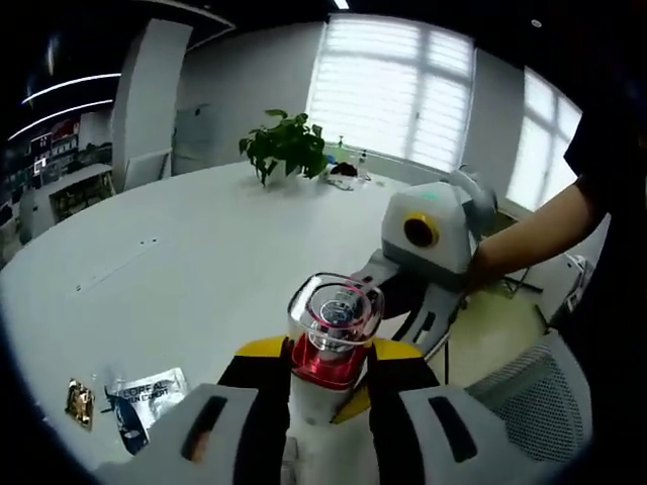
From this vantage point, how far off is the tabletop at pixel <202, 253>, in millimeters?
Relative to the camera, the tabletop at pixel <202, 253> sits at a depth of 383 millimeters.
Give an estimate of the distance between the potted plant at pixel <286, 144> and the tabletop at pixel <202, 253>. Answer in millimeters.
The tabletop at pixel <202, 253> lies at a distance from the potted plant at pixel <286, 144> of about 536 millimeters.
Looking at this photo, what's the depth of the spot at <384, 124>, in millimeters?
The spot at <384, 124> lies at roughly 1989 millimeters from the camera.
Camera-to-white worktop at pixel <182, 262> range, in millimeters?
The depth at the white worktop at pixel <182, 262> is 345 millimeters.
